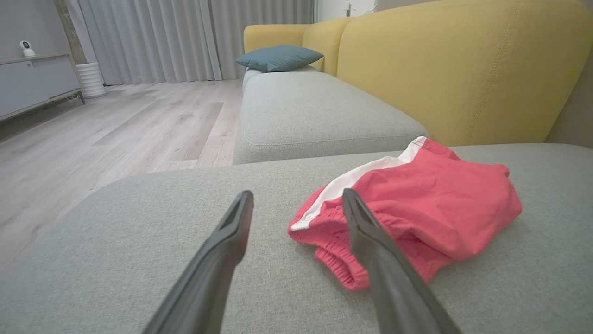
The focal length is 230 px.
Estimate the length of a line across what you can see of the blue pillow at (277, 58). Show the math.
Physical size ≈ 65.4 cm
Opposite edges: (236, 60), (323, 56)
Size in the image = sqrt((323 - 236)^2 + (60 - 56)^2) = 87 px
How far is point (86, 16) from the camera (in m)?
2.724
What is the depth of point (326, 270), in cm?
20.7
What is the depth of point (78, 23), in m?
2.618
